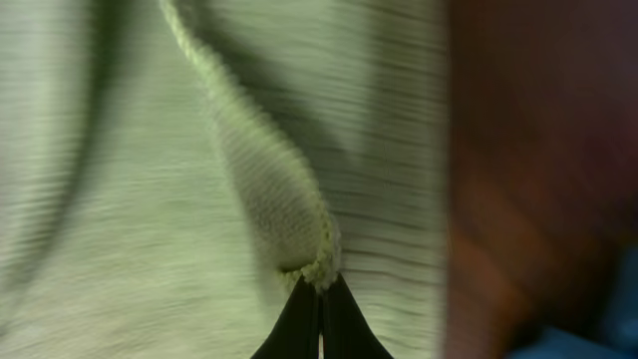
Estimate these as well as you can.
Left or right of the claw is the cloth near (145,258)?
Left.
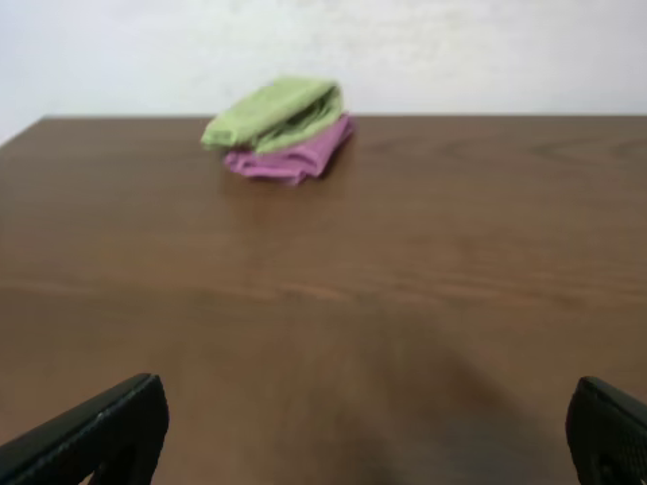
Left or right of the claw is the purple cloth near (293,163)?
Left.
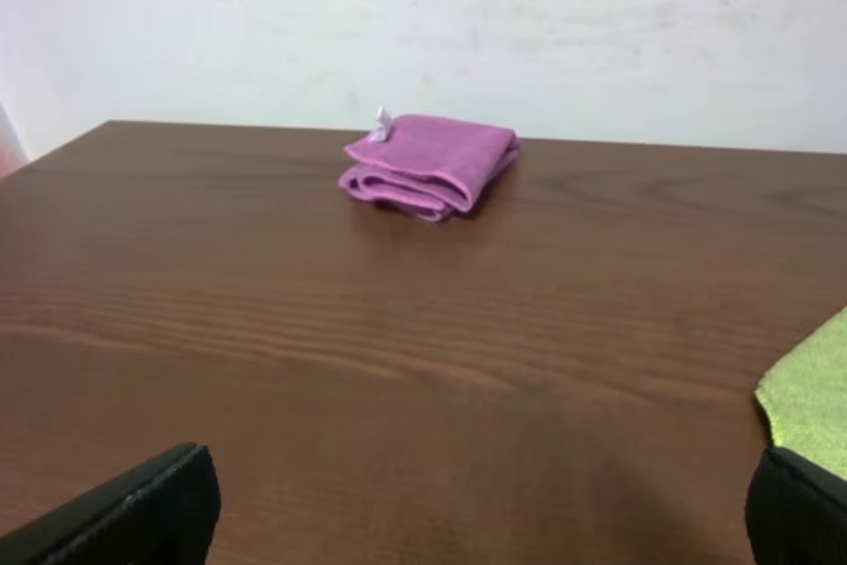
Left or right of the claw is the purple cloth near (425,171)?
Left.
